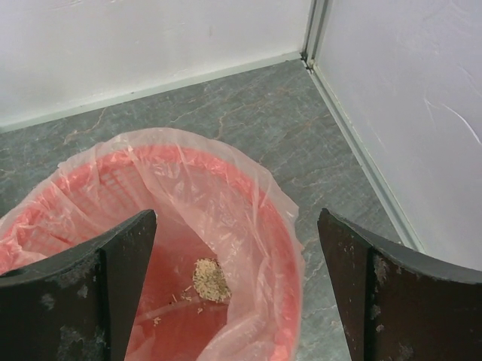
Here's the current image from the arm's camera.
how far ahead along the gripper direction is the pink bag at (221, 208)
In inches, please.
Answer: 3.4
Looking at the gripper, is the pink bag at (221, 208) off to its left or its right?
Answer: left
